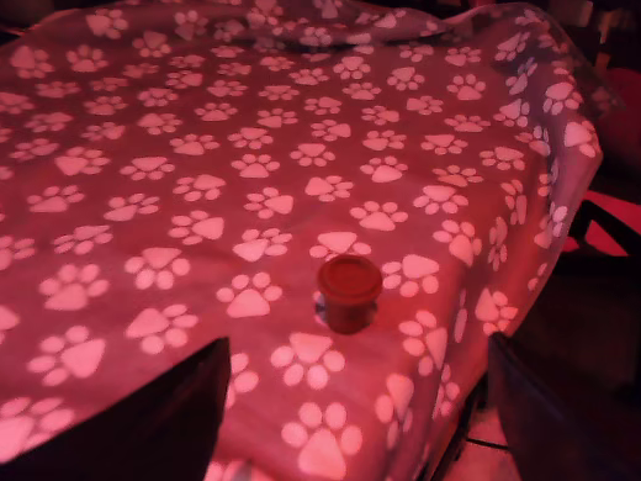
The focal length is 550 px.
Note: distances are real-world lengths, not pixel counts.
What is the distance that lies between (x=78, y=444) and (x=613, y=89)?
0.487 metres

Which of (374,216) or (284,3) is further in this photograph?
(284,3)

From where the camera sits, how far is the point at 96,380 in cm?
24.4

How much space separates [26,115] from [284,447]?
34.4 cm

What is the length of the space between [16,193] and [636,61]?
126.7 cm

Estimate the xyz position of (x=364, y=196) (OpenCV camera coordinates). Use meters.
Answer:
(0.028, -0.028, 0.354)

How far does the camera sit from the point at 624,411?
0.290 feet

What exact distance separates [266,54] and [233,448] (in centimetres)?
40.8

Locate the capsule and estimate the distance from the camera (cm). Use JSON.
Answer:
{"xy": [349, 291], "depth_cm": 24.9}

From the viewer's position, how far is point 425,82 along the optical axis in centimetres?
47.9

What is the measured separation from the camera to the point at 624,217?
149.8 centimetres

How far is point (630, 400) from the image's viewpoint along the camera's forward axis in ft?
3.471

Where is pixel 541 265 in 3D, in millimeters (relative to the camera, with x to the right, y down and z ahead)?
(139, 16, 348)

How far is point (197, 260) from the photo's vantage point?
0.304 m

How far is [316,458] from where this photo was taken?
0.721 feet

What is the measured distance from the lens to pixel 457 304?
29.5cm

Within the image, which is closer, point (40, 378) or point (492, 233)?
point (40, 378)

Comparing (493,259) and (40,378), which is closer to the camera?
(40,378)
